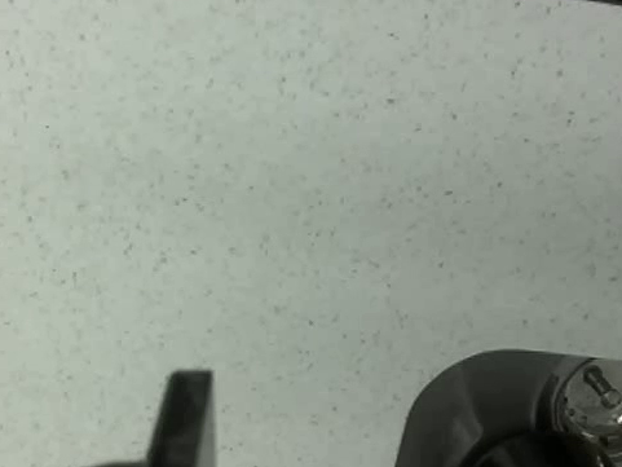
Prompt: how far between pixel (x=370, y=8) and pixel (x=60, y=23)
Report lengths in inches. Format: JSON
Response: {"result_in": 4.7}

Prompt: How distant is pixel (x=237, y=166) from pixel (x=536, y=34)? Report lengths in inches. Format: JSON
Response: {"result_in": 5.1}

Prompt: Guess how far pixel (x=60, y=23) is from the lens. Report lengths in inches. Format: JSON
Response: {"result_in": 14.2}

Prompt: What depth does the camera see pixel (x=128, y=237) at? Report lengths in inches. Format: JSON
Response: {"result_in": 15.5}

Prompt: Depth estimate for pixel (x=586, y=316), please. Report lengths in inches. Format: JSON
Response: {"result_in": 16.8}

